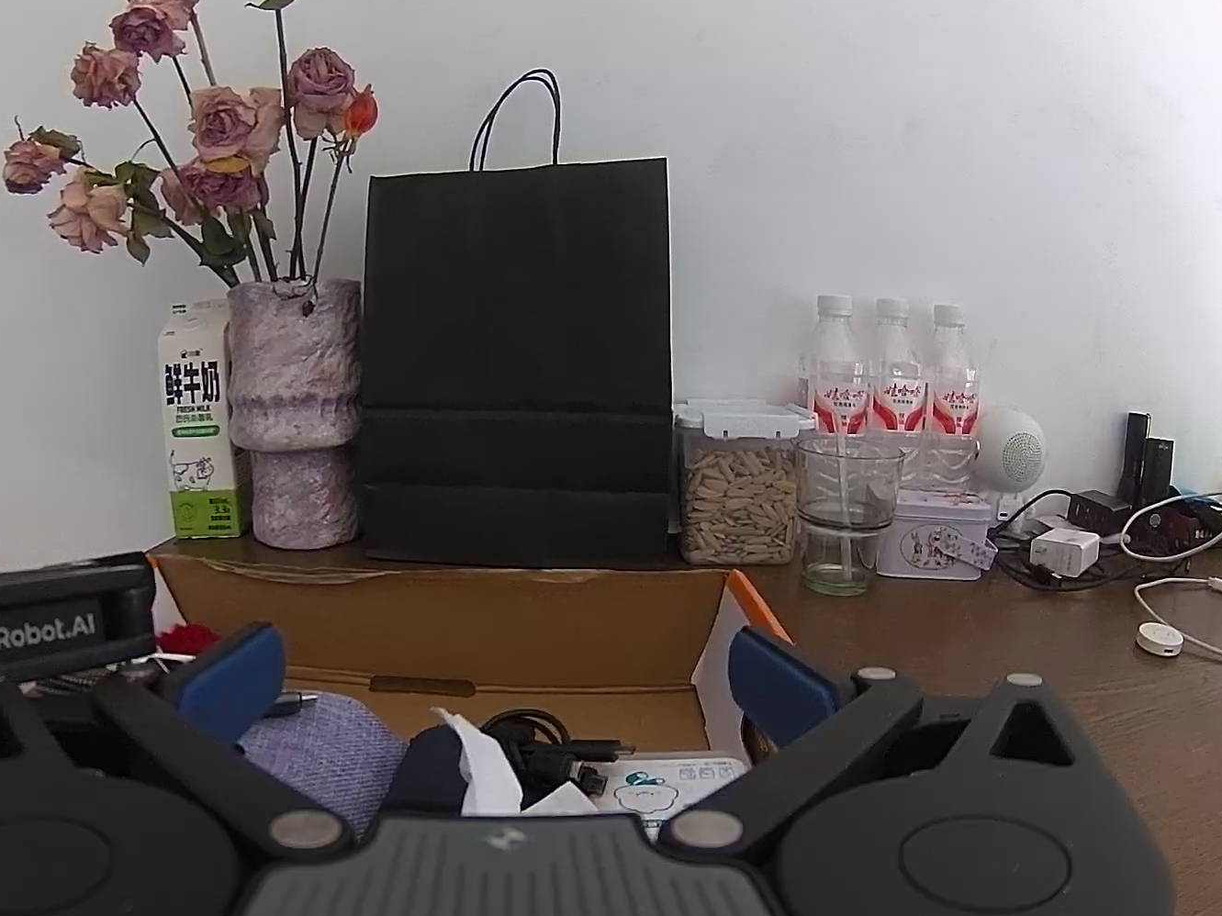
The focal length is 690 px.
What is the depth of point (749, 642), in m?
0.121
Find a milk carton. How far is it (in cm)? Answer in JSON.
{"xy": [204, 464], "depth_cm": 62.0}
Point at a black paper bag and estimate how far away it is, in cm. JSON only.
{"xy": [515, 357], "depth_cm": 53.7}
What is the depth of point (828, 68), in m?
0.534
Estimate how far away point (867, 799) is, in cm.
5.5
